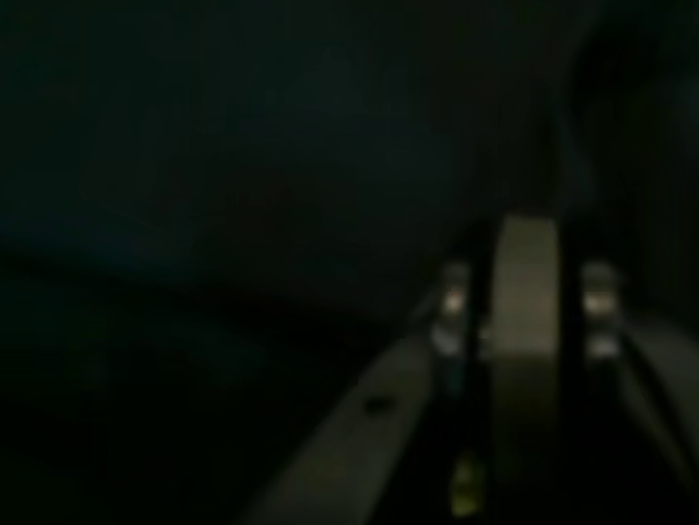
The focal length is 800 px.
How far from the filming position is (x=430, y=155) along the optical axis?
13.0 cm

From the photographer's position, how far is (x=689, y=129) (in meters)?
0.120

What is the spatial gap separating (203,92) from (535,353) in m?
0.072

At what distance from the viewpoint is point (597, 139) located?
0.124m

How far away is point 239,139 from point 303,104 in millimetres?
11

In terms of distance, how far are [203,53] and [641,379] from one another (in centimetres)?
8.8

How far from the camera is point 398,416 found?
0.083 m

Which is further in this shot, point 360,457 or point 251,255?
point 251,255

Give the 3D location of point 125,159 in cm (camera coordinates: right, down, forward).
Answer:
(-3.3, -1.5, 14.0)

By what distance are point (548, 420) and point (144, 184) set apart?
7.8 centimetres

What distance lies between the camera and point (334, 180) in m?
0.133

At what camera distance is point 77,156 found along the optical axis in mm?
142

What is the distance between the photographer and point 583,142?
0.410ft

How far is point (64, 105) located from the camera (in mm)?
143

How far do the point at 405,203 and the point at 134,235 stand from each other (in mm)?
43

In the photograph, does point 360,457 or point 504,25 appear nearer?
point 360,457

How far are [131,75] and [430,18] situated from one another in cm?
4.8

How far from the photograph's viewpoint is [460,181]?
12.9 cm

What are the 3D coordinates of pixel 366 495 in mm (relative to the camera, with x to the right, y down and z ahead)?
(2, 21, 71)

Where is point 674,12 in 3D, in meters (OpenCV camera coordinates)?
(0.051, -0.040, 0.122)
